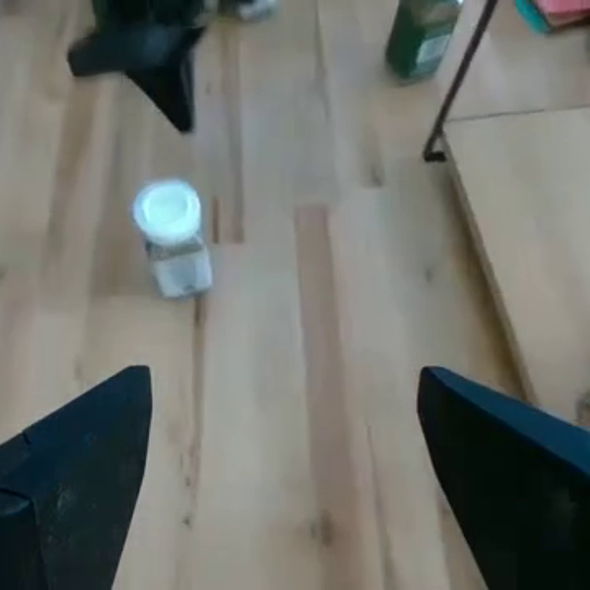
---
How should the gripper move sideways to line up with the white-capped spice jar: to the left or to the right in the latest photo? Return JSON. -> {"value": "left"}
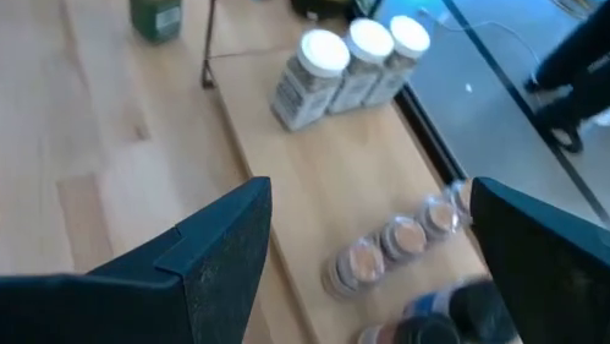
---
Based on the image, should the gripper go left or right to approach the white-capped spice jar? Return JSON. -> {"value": "right"}
